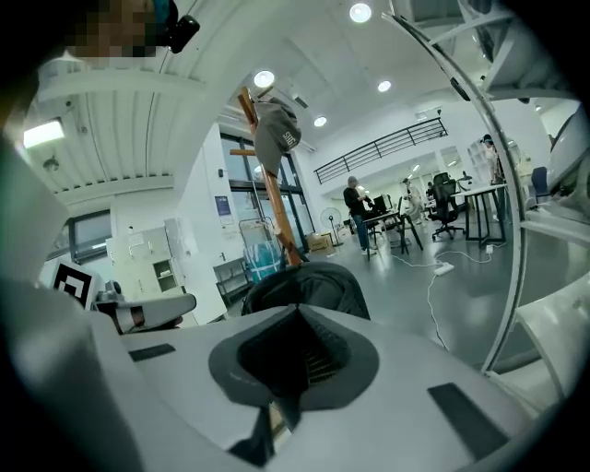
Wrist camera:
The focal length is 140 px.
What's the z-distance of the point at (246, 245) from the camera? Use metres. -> 3.108
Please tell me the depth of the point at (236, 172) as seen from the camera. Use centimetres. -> 360.0
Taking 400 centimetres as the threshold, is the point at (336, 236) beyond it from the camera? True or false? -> True
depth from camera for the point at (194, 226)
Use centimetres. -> 227.5
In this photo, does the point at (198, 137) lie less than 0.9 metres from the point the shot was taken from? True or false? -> False
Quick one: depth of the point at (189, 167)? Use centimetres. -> 175.9
